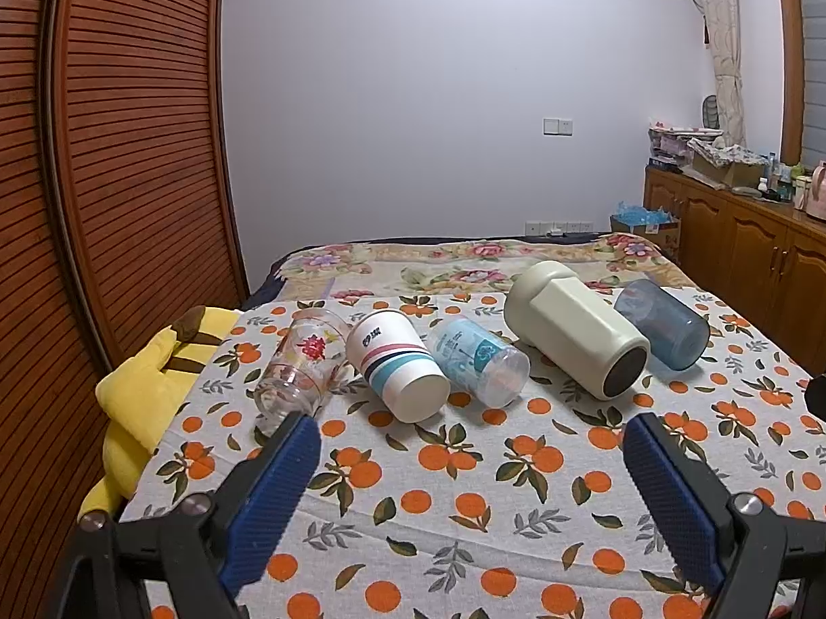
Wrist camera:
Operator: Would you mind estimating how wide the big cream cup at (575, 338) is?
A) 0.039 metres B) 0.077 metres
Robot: B
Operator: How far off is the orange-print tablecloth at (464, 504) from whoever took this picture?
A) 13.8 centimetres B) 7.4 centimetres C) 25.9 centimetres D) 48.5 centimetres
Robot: C
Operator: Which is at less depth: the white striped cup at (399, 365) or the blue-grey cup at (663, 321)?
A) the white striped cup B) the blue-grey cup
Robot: A
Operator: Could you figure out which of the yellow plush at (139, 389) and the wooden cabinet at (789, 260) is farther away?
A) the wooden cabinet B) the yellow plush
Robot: A
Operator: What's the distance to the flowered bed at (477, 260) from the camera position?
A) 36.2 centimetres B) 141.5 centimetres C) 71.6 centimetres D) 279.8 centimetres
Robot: B
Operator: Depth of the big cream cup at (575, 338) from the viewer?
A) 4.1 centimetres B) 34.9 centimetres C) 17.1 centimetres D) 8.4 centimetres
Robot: B
